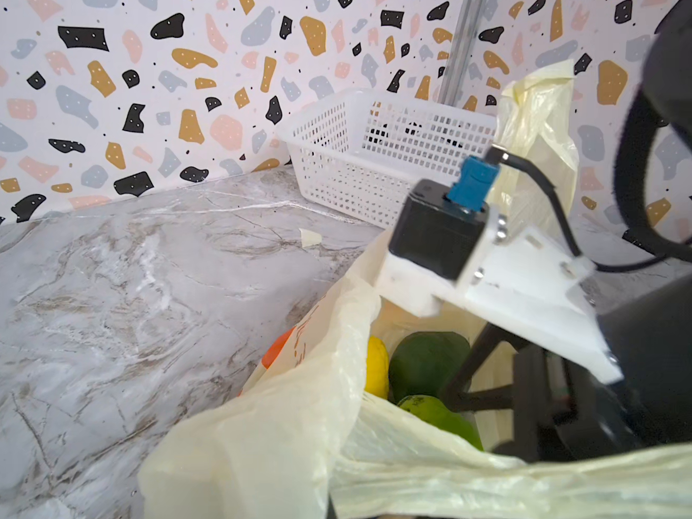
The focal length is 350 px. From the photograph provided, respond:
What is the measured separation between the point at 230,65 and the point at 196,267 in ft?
1.04

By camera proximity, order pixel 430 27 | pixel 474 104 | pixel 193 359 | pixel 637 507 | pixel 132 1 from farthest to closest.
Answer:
pixel 474 104, pixel 430 27, pixel 132 1, pixel 193 359, pixel 637 507

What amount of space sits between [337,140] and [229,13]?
24.2 centimetres

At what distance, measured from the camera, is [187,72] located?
524mm

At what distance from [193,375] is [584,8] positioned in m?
0.76

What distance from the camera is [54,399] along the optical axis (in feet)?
0.93

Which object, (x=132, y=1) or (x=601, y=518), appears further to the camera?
(x=132, y=1)

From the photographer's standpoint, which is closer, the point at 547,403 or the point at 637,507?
the point at 637,507

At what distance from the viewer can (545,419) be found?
12.9 centimetres

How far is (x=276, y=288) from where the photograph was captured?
1.381 feet

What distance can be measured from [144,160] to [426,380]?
526mm

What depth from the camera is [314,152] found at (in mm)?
488

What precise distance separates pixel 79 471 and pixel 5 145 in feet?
1.41

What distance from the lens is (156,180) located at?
0.57m

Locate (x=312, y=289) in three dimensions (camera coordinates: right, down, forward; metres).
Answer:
(-0.043, 0.036, 0.429)

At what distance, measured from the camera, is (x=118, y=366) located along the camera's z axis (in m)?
0.32

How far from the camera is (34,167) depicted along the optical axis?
464 mm

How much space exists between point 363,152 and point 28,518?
0.65 m

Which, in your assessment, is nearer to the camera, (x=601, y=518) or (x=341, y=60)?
(x=601, y=518)

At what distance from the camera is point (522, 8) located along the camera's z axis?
0.69m

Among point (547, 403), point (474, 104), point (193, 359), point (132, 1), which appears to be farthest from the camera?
point (474, 104)

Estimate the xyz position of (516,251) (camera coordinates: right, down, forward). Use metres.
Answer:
(0.065, -0.002, 0.147)

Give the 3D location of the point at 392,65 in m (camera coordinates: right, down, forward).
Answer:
(0.084, -0.348, 0.729)
